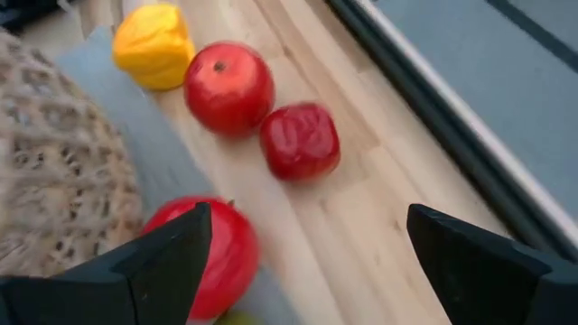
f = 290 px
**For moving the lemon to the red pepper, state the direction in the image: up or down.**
Down.

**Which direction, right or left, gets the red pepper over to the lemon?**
Left.

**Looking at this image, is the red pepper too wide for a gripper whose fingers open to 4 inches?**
Nope.

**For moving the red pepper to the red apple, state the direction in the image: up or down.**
Up.

